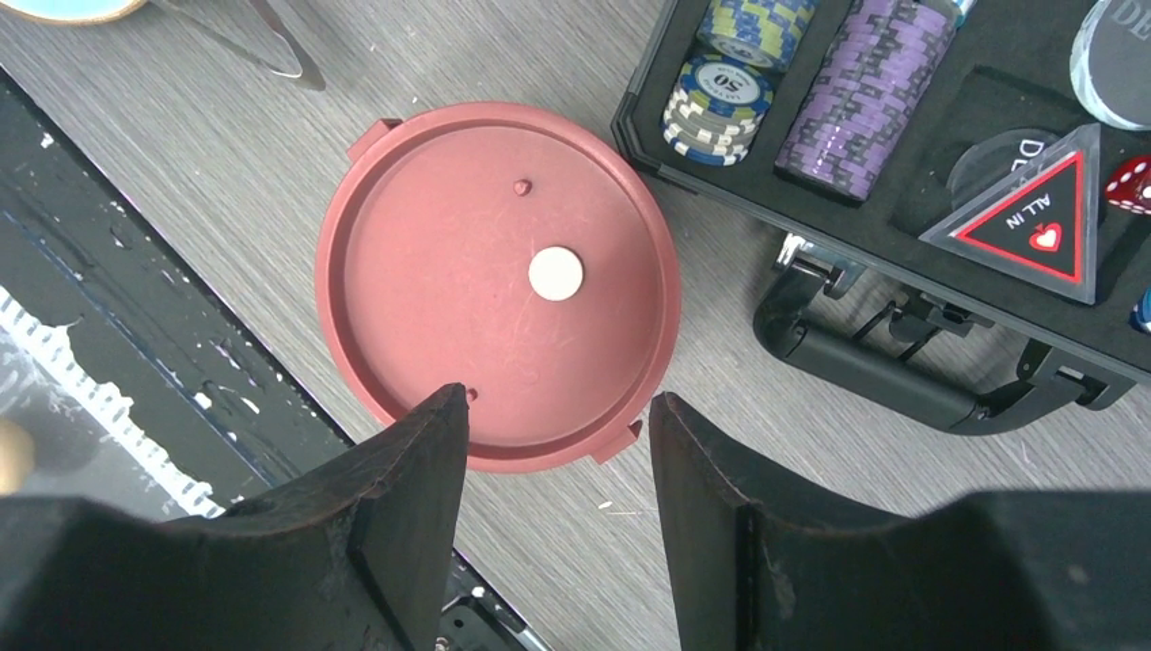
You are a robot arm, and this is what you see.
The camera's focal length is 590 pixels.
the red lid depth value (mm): 232
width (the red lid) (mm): 143
